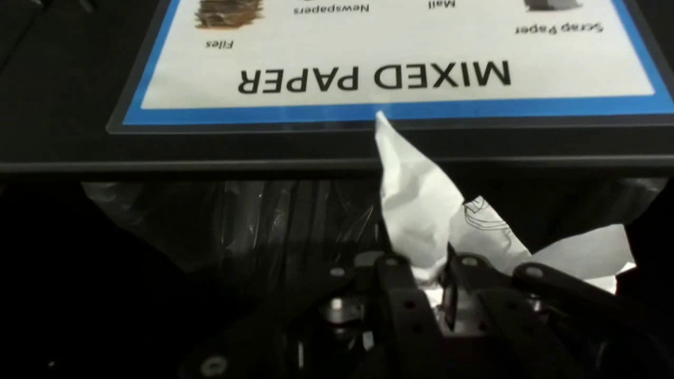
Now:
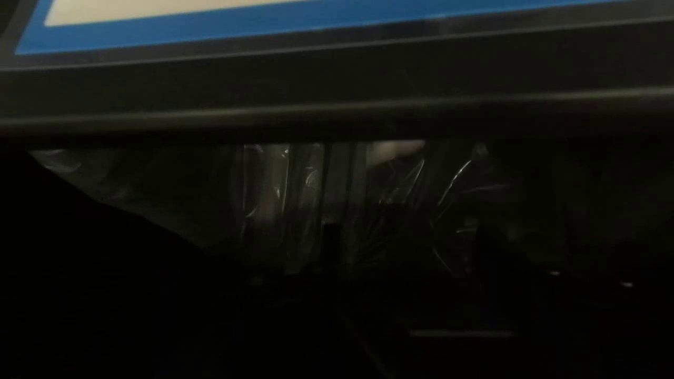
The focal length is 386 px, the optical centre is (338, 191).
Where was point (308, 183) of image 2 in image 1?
[276, 223]
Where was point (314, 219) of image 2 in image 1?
[280, 255]
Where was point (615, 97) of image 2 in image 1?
[446, 161]
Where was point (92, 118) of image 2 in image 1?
[175, 163]
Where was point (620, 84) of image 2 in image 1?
[447, 155]
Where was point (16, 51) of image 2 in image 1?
[122, 122]
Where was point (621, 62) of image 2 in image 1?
[448, 146]
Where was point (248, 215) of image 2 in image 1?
[227, 246]
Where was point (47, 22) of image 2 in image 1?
[142, 106]
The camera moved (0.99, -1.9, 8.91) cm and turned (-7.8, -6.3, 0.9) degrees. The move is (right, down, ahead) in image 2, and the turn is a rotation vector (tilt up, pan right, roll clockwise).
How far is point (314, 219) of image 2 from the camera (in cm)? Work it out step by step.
In image 1: (280, 255)
Lens distortion: small
With the camera's turn undone = (280, 255) rotated by (7.8, 6.3, -0.9) degrees = (324, 202)
Disparity in y = 202 - 219 = -17 px
Pixels from centre = 202 - 191 = 11 px
Depth = (focal length * move down - pixels from centre * move ahead) / disparity = (386 * (-1.9) - 11 * 8.91) / (-17) = (-733.4 - 98.01) / (-17) = -831.41 / (-17) = 48.9 cm
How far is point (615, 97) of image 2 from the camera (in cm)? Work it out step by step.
In image 1: (446, 161)
Lens distortion: small
With the camera's turn undone = (446, 161) rotated by (7.8, 6.3, -0.9) degrees = (495, 103)
Disparity in x = 495 - 615 = -120 px
Pixels from centre = 495 - 338 = 157 px
Depth = (focal length * move right - pixels from centre * move ahead) / disparity = (386 * 0.99 - 157 * 8.91) / (-120) = (382.14 - 1398.87) / (-120) = -1016.73 / (-120) = 8.5 cm
